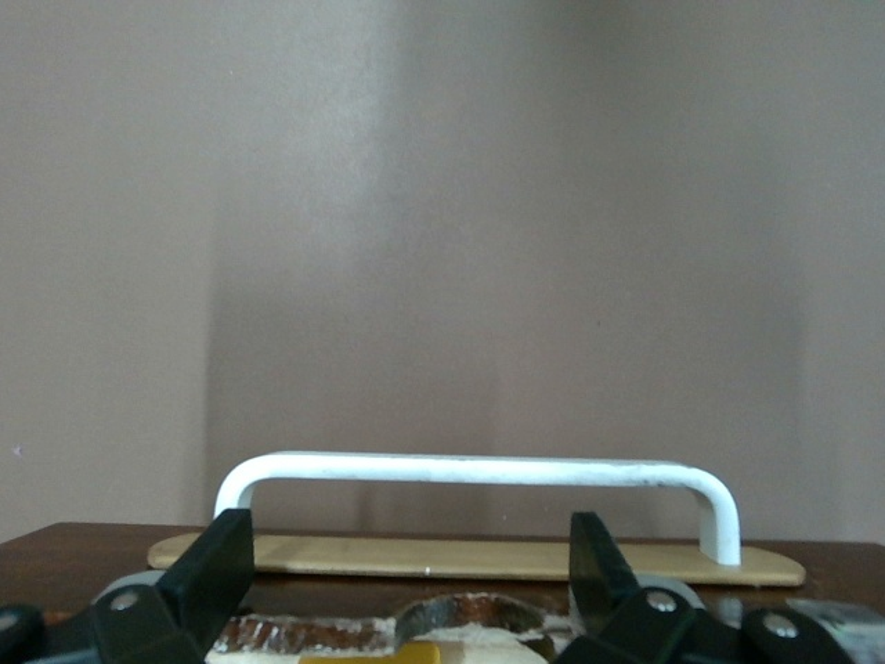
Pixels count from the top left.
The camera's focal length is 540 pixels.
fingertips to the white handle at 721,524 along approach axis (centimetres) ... 0.9
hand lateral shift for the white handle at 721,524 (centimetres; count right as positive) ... 10.0
